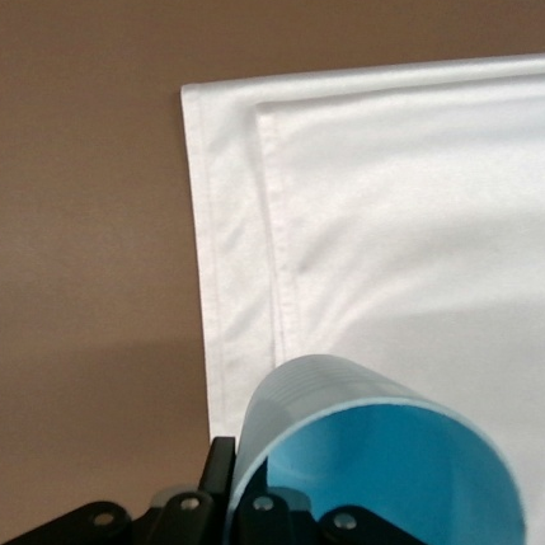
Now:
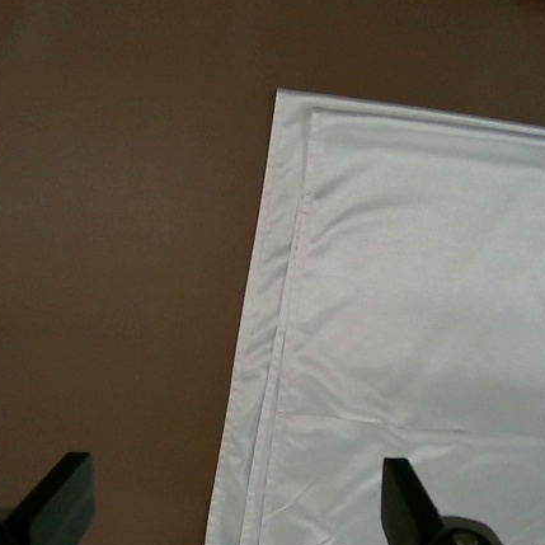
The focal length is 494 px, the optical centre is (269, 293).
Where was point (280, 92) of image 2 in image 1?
[187, 90]
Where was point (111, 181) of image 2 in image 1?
out of view
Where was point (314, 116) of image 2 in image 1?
[259, 119]
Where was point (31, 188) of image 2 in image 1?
out of view
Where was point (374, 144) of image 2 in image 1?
[386, 148]
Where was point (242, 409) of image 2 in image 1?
out of view
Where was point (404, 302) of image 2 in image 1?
[503, 422]
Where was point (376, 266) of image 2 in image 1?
[439, 368]
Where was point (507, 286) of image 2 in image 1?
out of view
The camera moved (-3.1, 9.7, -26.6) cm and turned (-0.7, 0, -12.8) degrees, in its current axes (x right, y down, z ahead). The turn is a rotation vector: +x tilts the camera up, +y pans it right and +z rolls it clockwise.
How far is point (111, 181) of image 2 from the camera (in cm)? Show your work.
Match in image 1: out of view, so can't triangulate
Depth ≈ 57.4 cm
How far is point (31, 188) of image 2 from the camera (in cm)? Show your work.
Match in image 1: out of view, so can't triangulate
Depth ≈ 57.7 cm
